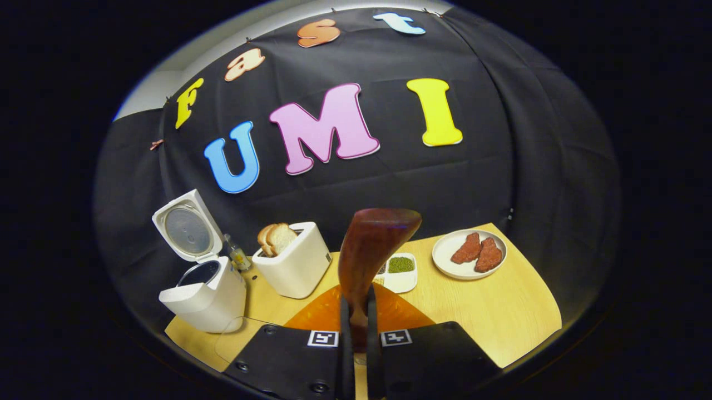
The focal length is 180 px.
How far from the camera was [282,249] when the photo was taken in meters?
0.413

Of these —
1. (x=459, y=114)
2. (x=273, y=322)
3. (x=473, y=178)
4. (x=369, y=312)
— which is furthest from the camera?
(x=473, y=178)

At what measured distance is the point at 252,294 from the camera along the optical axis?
46.1 centimetres

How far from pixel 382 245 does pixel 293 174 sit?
2.040ft

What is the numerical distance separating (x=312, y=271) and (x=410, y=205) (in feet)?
1.348

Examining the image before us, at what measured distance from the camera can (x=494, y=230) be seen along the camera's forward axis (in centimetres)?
41.3

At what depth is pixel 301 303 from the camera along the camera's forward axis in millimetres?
399

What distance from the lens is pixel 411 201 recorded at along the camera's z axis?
2.020 ft

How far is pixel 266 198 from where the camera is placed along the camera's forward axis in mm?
683

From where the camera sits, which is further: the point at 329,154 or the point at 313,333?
the point at 329,154

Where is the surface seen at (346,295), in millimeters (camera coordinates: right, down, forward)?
(-7, 70, 105)

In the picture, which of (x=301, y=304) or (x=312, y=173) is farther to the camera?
(x=312, y=173)

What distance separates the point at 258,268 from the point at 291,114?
58.8 cm

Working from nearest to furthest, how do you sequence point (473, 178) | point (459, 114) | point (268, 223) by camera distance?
point (459, 114) → point (473, 178) → point (268, 223)

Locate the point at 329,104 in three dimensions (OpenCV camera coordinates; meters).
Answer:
(-0.095, -0.387, 0.524)

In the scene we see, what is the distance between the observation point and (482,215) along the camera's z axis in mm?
600

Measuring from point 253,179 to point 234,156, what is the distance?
154 millimetres

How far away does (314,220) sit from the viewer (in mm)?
694

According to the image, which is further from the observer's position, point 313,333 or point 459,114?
point 459,114

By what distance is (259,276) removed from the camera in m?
0.561

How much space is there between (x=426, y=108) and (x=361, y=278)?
0.620m

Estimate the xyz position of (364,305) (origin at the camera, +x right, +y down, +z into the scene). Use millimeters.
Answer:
(5, 78, 102)

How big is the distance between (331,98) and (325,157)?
24.9cm
